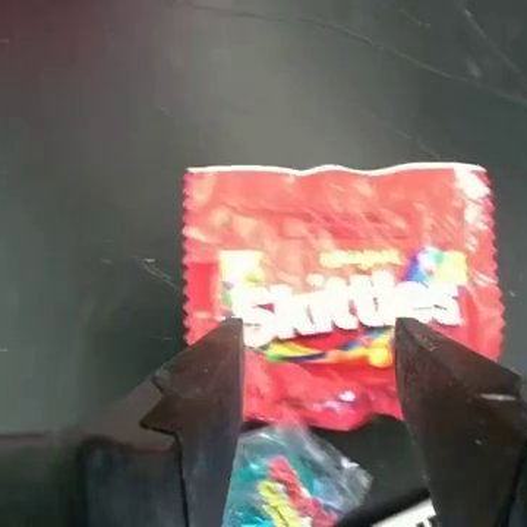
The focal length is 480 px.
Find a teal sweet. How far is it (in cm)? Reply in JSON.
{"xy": [284, 483], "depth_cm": 12.7}
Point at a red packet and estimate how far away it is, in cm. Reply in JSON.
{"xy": [315, 344], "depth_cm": 12.2}
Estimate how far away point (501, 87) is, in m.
0.136
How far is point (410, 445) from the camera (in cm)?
13.1
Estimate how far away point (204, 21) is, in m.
0.134
